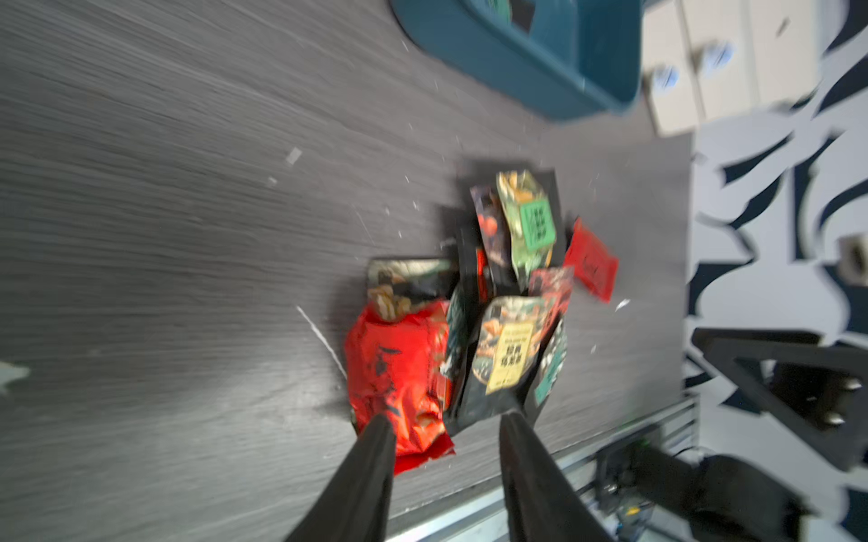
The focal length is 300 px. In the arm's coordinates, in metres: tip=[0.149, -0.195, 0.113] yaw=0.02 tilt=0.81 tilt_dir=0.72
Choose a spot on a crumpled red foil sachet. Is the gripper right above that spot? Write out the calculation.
Crumpled red foil sachet: pixel (399, 366)
Where the gripper would land: (342, 369)
Gap right in the picture ~ 0.020 m
Gap up in the picture ~ 0.004 m
Picture right, in the arm's axes = (cos(yaw), sin(yaw)) = (cos(0.02), sin(0.02)) = (1.000, 0.020)
Picture up, in the arm's axes = (-sin(yaw), cos(yaw)) = (-0.020, 1.000)
Move = gap right * picture right + gap up * picture up = 0.020 * (1.000, 0.020) + 0.004 * (-0.020, 1.000) = (0.020, 0.004) m
New position = tip + move = (0.149, -0.195) + (0.020, 0.004) = (0.169, -0.191) m
Distance to move = sqrt(0.020**2 + 0.004**2) = 0.02040 m
Lined up (within 0.02 m)? 0.02040 >= 0.02, so no
